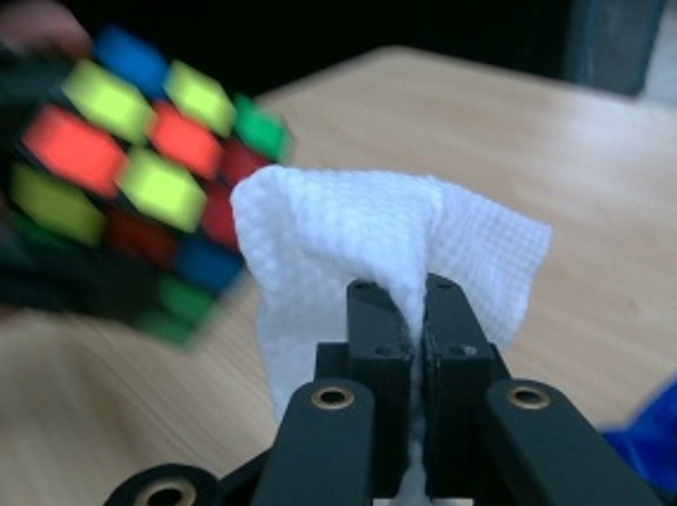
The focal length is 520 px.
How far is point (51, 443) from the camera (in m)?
0.24
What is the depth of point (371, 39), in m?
1.36
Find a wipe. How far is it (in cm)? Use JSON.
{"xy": [378, 243], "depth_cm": 9.6}
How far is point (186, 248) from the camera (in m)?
0.14
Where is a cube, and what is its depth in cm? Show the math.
Location: (141, 179)
Endpoints: (123, 171), (202, 211)
Size in the image = sqrt((202 - 123)^2 + (211 - 171)^2) = 89 px
Actual size ≈ 2.2 cm
Depth = focal length * actual size / size in the image = 520 * 2.2 / 89 = 12.9 cm
